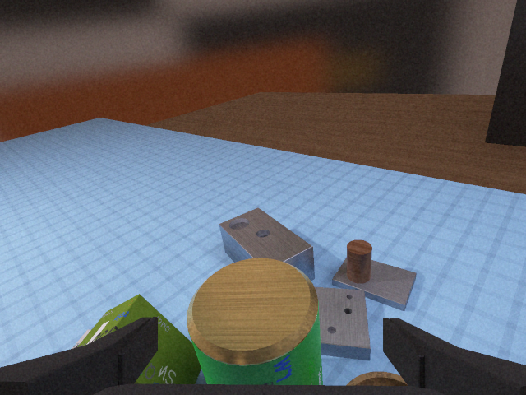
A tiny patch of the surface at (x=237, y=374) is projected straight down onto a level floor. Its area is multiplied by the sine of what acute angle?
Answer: 0 deg
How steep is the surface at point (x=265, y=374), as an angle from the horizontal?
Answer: 90 deg
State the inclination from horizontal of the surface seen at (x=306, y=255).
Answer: 89 deg
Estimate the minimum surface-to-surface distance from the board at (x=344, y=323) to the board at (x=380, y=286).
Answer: 0.6 cm
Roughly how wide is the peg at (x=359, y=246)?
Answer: 2.4 cm
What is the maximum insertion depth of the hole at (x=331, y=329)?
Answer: 0.4 cm
